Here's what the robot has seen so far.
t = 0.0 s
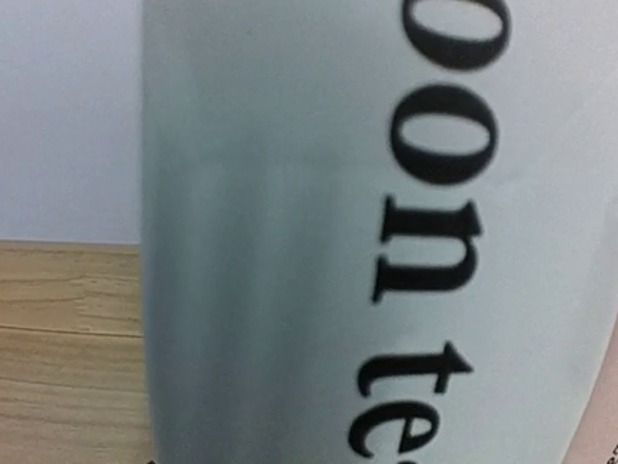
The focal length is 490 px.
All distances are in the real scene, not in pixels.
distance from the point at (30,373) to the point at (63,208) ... 20cm
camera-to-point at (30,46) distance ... 33cm
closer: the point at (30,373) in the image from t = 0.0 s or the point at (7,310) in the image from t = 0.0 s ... the point at (30,373) in the image from t = 0.0 s
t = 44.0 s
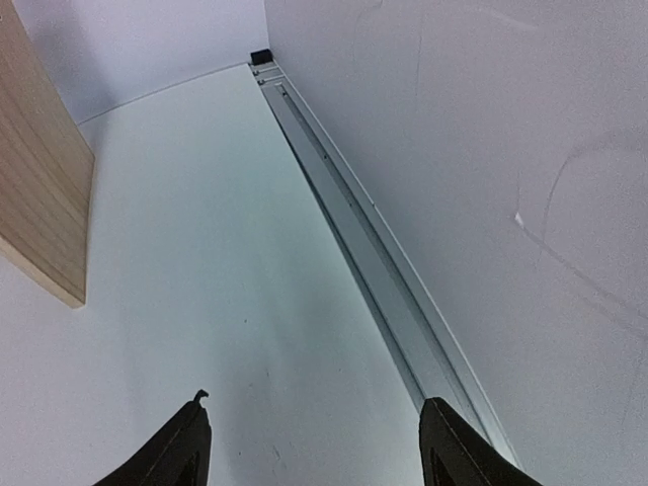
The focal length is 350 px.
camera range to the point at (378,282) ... 26cm
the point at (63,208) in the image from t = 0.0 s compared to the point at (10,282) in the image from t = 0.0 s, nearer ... the point at (10,282) in the image from t = 0.0 s
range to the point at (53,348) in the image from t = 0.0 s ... 23cm
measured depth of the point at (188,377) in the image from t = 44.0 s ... 22cm
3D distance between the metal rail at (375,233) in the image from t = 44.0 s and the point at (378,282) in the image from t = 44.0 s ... 5cm
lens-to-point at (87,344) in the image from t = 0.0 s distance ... 24cm
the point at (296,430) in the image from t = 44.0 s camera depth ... 20cm
